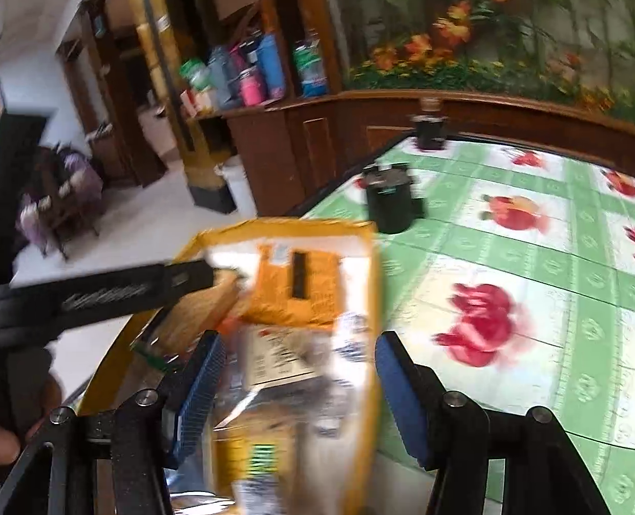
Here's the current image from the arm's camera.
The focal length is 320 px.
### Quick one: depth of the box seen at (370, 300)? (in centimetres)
It's roughly 21.5 cm from the lens.

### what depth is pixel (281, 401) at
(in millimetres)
The camera is 167 mm from pixel (281, 401).

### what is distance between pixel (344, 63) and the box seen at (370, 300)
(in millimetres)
Roughly 1374 mm.

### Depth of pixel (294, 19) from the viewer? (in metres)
Its depth is about 1.229 m.

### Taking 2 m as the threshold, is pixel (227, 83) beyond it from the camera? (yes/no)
No

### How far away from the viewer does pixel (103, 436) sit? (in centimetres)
Maybe 5.8 cm.

